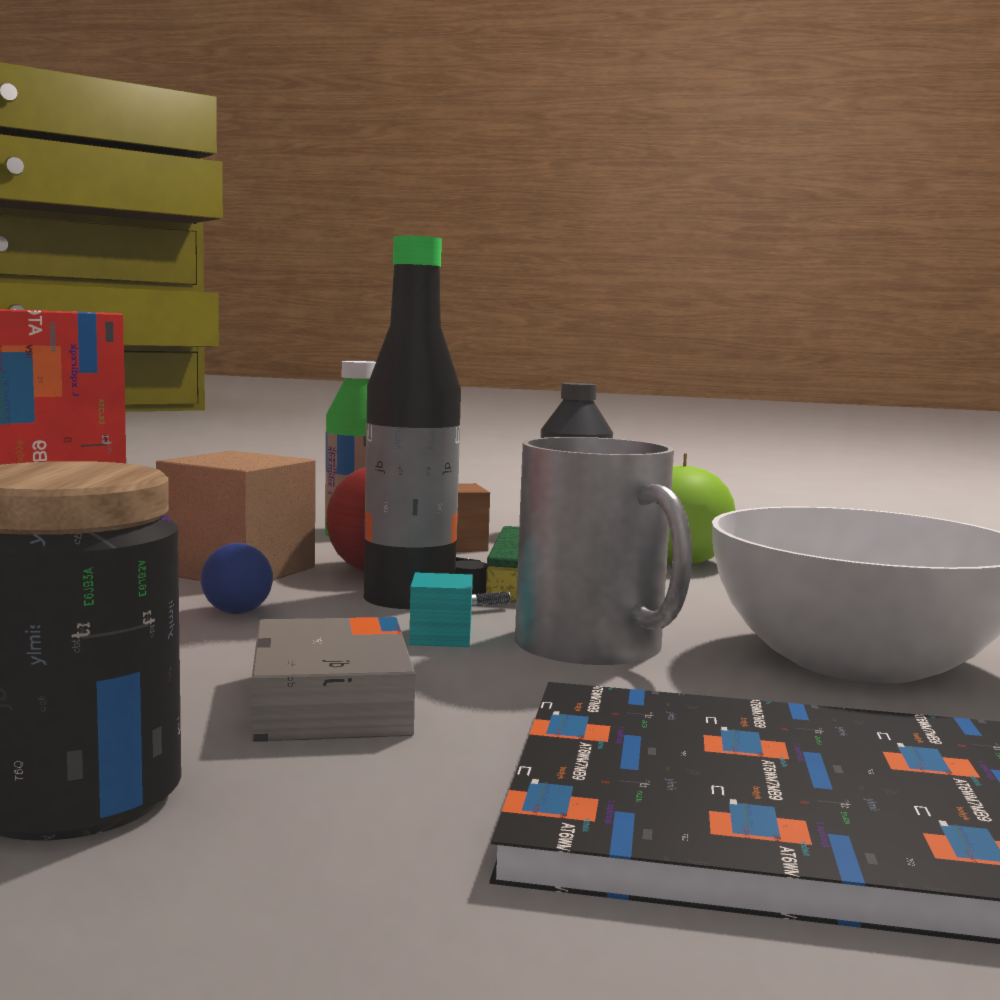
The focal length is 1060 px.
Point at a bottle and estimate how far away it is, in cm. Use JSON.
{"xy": [411, 435], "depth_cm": 65.3}
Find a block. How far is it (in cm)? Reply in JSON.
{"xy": [440, 610], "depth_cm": 59.3}
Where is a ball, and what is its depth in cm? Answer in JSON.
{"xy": [236, 578], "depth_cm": 62.5}
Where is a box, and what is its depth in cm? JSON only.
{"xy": [243, 508], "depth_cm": 69.7}
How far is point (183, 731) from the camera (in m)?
0.462
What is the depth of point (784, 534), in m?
0.662
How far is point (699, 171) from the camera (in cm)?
282.3
